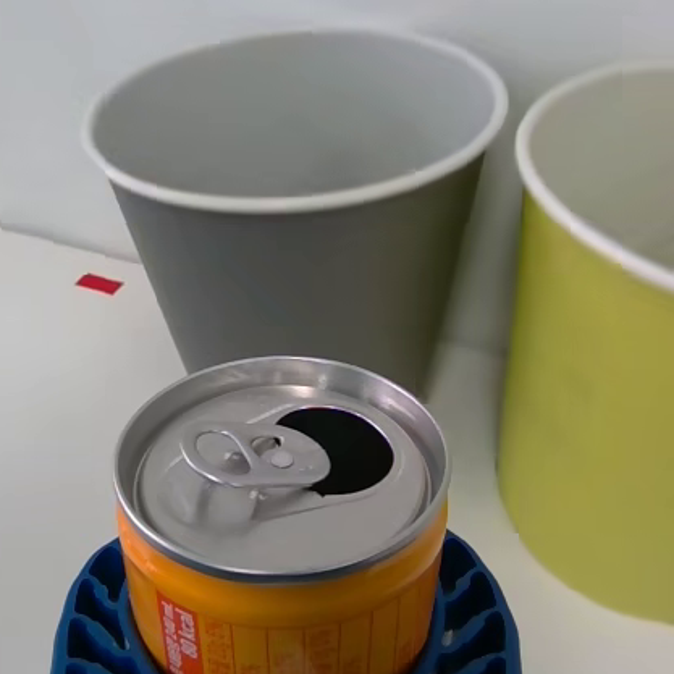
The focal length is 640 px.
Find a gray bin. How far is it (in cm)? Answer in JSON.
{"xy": [322, 134], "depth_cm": 42.2}
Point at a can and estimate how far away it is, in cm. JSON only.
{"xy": [314, 576], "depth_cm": 8.6}
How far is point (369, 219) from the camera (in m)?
0.251
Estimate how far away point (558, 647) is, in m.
0.329
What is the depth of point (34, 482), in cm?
43.2
